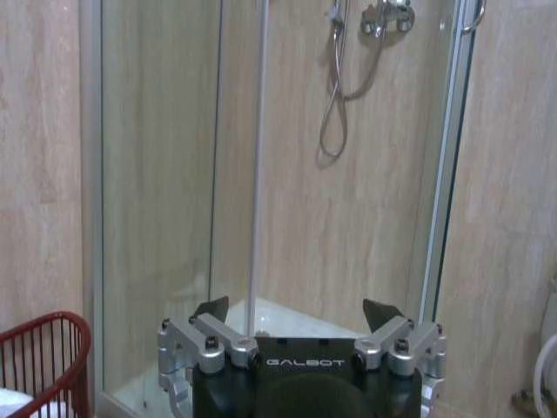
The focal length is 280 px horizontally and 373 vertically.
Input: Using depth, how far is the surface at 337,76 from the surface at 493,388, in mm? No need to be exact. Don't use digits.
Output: One thousand one hundred nine millimetres
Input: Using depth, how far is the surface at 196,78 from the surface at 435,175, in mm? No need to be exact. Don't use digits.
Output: Seven hundred forty-two millimetres
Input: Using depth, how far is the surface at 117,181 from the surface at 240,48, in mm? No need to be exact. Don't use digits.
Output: Seven hundred fifteen millimetres
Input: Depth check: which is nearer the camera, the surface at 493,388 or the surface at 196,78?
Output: The surface at 196,78
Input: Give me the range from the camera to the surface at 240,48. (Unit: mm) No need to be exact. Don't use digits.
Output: One thousand two hundred twenty-eight millimetres
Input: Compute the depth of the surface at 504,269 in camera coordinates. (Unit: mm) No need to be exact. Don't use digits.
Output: One thousand thirty-three millimetres
